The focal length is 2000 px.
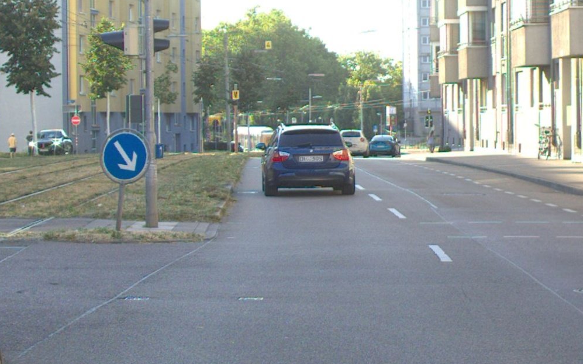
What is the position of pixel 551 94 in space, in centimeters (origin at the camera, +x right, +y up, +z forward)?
(890, 299, 6857)

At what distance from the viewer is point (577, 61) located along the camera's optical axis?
61249 mm

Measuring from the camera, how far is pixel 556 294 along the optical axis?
672 inches

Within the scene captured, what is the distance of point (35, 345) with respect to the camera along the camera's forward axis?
13061mm

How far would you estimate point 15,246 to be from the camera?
22.8 meters

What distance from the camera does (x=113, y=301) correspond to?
642 inches

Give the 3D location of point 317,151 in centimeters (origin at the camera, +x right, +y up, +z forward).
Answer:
(50, 59, 3859)

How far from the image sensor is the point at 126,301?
53.7ft

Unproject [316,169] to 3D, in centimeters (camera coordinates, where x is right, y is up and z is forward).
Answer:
(47, 23, 3849)

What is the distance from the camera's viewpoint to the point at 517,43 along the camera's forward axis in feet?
253

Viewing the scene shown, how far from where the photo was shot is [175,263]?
20.6m

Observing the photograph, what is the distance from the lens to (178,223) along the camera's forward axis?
92.9 feet
